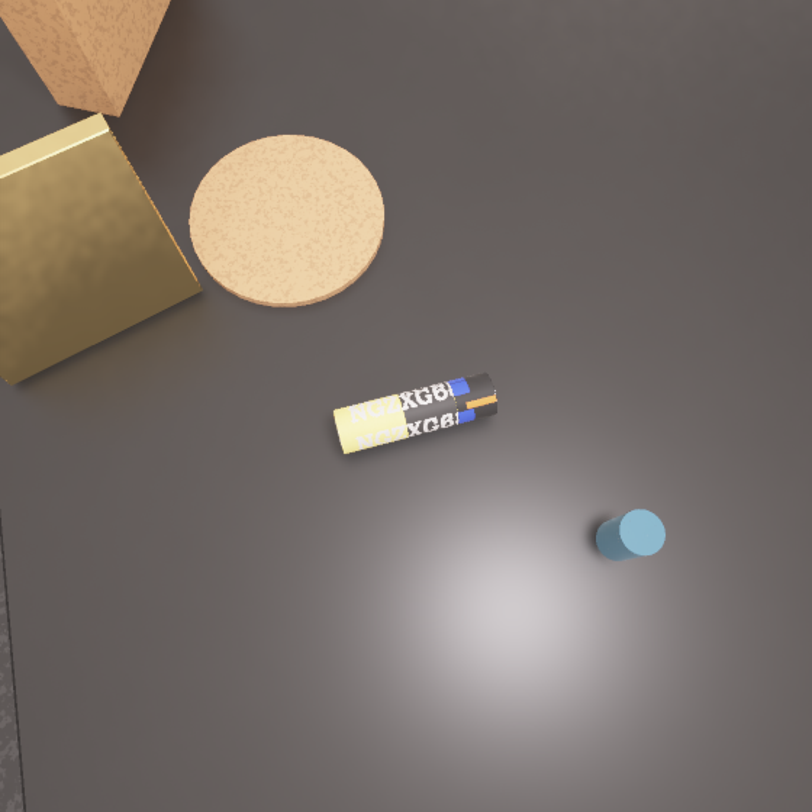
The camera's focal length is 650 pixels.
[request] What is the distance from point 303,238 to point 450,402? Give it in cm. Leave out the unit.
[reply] 11
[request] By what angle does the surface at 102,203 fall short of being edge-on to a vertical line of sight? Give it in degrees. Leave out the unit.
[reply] 14
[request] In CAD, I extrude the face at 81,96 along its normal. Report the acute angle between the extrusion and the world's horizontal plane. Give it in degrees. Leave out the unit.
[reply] 0
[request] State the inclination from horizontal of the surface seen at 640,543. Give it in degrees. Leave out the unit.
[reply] 0
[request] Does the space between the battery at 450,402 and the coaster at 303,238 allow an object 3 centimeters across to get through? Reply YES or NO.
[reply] YES.
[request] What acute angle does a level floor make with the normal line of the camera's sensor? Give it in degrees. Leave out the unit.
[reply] 73
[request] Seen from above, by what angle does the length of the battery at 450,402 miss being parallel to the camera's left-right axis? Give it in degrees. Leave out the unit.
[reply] 15
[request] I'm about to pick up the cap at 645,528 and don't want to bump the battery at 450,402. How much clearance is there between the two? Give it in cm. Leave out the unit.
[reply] 6
